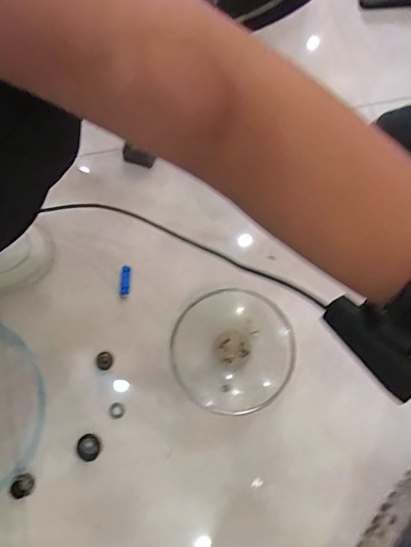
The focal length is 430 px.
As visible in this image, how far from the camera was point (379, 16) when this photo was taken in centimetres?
73.8

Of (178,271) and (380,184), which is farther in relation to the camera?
(178,271)

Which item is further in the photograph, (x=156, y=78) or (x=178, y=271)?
(x=178, y=271)

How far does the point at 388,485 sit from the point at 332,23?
85.0cm

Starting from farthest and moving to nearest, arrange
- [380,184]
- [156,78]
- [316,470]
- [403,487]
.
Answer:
[316,470]
[403,487]
[380,184]
[156,78]

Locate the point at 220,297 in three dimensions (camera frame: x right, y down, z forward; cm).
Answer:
(2.0, 3.1, 55.5)

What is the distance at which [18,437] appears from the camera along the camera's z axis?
1.749ft

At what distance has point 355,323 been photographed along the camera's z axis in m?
0.26

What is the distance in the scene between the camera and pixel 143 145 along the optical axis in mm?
219

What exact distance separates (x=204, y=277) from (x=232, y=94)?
0.38m

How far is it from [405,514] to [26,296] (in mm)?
527

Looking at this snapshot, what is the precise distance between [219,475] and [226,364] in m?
0.14

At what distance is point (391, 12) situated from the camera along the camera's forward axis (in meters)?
0.73

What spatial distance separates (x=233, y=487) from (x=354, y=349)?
365 mm

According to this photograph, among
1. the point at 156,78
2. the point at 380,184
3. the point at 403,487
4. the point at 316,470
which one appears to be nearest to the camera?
the point at 156,78

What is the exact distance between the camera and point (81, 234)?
1.945 ft

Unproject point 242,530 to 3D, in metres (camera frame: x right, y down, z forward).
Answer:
(0.045, 0.311, 0.527)

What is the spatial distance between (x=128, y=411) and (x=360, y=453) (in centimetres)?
29.8

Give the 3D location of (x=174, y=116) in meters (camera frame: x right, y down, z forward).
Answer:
(-0.014, -0.073, 0.198)

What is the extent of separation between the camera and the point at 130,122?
0.21 metres

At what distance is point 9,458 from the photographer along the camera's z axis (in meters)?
0.53

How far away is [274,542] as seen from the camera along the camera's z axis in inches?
20.61

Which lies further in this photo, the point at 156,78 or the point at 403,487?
the point at 403,487
